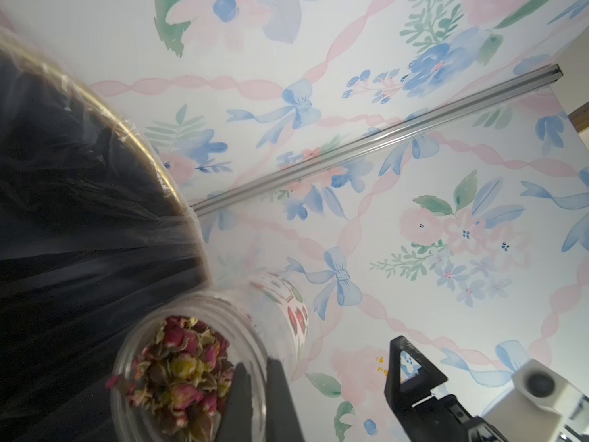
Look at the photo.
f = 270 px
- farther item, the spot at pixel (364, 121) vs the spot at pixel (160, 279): spot at pixel (364, 121)
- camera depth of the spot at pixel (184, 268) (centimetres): 20
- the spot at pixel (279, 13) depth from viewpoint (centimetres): 32
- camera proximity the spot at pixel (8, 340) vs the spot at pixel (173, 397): spot at pixel (173, 397)
